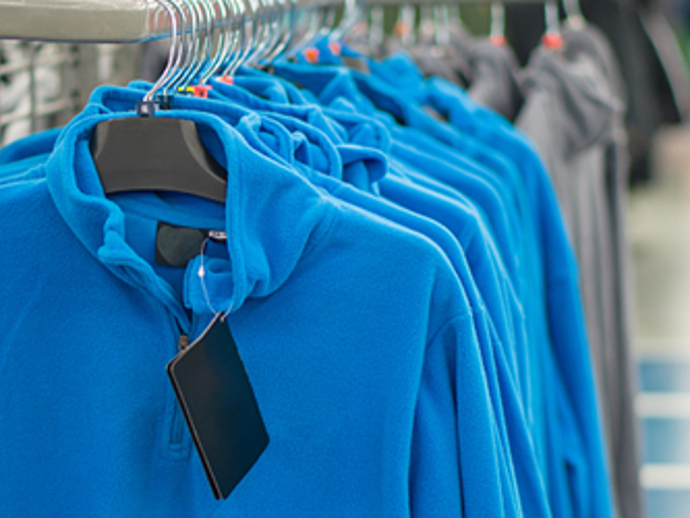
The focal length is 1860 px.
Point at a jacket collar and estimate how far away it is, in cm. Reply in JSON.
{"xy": [245, 214], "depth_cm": 136.3}
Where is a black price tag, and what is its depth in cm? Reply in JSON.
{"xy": [220, 407], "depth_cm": 134.9}
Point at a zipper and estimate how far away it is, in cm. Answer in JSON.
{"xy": [177, 409], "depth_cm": 139.1}
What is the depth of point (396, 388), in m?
1.39
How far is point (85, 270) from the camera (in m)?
1.40
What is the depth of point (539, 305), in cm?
177.4
